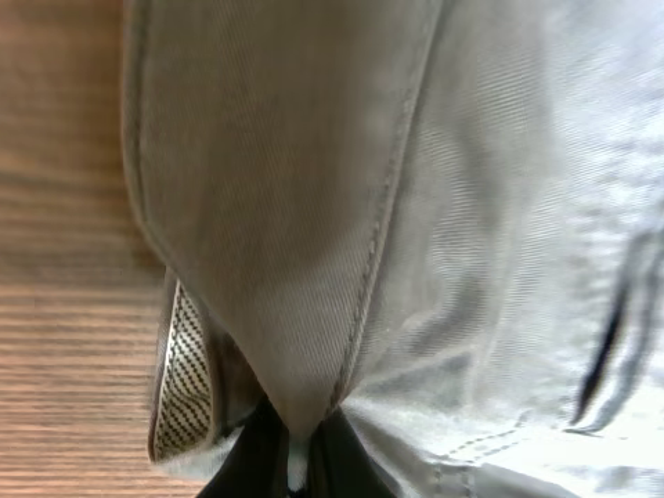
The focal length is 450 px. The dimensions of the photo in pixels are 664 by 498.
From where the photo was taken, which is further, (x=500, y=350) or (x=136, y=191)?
(x=500, y=350)

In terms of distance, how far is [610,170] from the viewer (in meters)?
0.080

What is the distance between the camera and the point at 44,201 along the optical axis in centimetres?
7.7

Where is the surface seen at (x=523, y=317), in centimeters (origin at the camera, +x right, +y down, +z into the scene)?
(3.8, 1.4, 9.1)

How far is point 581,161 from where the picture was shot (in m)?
0.079

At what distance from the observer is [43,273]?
3.31 inches

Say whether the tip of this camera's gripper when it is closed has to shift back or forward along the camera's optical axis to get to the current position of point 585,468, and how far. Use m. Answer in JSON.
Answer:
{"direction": "forward", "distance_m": 0.024}

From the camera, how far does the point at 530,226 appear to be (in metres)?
0.083

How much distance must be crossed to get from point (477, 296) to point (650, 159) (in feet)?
0.122

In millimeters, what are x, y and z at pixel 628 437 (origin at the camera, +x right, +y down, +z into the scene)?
(72, 46, 113)

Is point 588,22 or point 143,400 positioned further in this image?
point 143,400

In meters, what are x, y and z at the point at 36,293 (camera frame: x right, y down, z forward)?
(-0.059, 0.009, 0.086)

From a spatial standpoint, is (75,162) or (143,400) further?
(143,400)

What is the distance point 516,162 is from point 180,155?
55 millimetres

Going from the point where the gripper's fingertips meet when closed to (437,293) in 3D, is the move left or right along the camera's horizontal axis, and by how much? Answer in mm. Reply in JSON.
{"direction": "right", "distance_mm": 27}

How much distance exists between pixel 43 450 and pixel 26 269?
0.177ft

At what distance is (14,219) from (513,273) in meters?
0.093

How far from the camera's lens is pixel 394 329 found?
0.088 m

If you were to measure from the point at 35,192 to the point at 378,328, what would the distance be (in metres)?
0.068

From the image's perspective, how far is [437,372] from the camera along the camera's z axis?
0.094 meters

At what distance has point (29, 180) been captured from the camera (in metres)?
0.075

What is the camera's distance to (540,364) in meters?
0.097

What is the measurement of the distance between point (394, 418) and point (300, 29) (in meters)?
0.080

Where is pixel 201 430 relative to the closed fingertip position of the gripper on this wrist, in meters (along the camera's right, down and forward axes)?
(-0.023, 0.008, 0.006)

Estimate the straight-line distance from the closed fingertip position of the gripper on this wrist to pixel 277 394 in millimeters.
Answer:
14
